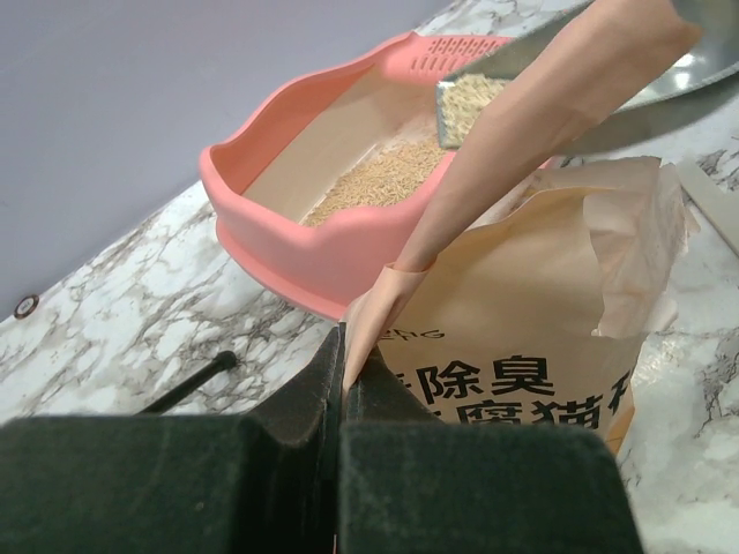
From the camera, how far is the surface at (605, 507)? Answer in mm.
30 millimetres.
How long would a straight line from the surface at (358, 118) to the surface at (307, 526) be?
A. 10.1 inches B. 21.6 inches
B
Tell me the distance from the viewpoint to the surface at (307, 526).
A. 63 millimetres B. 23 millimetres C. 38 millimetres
A
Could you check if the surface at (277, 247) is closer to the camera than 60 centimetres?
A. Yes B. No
A
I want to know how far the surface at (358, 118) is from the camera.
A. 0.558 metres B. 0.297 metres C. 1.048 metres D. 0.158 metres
A
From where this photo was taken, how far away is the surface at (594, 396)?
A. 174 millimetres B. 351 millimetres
A
